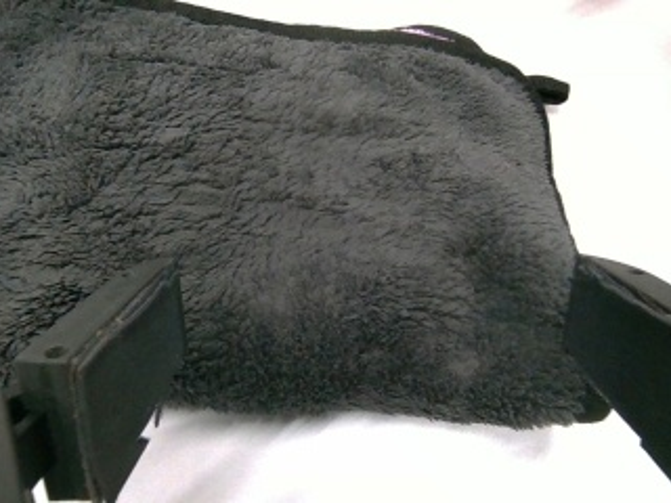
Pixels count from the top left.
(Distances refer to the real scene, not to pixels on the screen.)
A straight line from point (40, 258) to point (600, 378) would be 4.9 inches long.
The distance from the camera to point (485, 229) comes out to 5.6 inches.
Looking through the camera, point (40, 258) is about 4.3 inches away.
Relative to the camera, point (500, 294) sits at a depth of 5.3 inches.
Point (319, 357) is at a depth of 4.9 inches.
